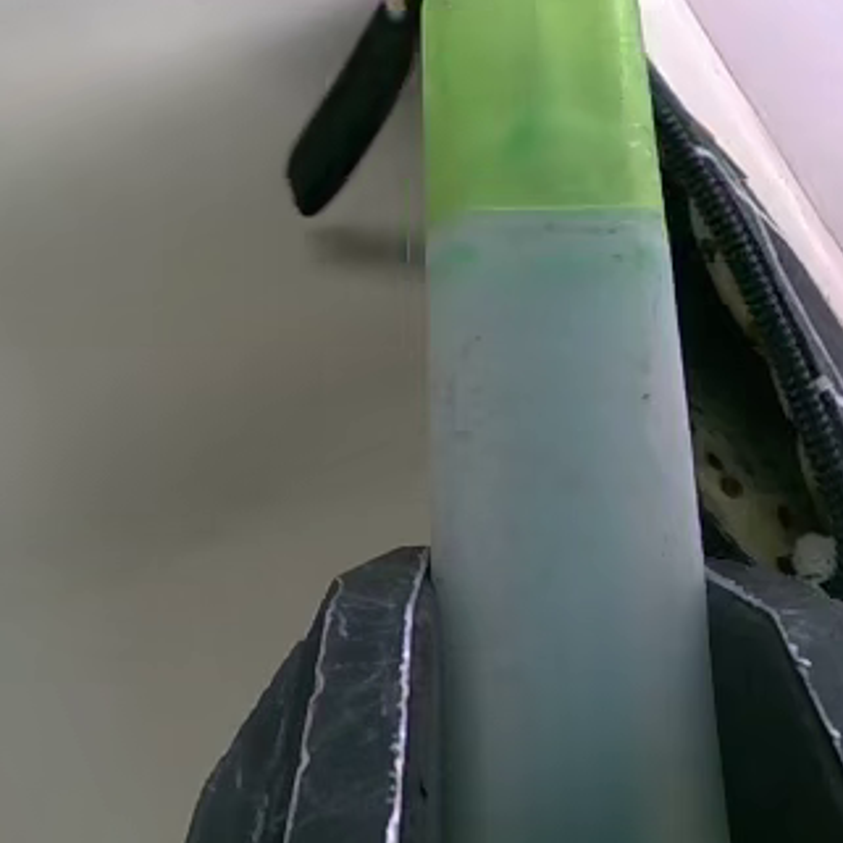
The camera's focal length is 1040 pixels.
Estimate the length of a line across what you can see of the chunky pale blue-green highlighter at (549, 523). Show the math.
Physical span ≈ 2.2 cm
Edges: (435, 527), (698, 519)
Apparent span = √((698 - 435)² + (527 - 519)²) = 263 px
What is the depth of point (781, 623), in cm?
7.5
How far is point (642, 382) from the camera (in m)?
0.090
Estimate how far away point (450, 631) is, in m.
0.083
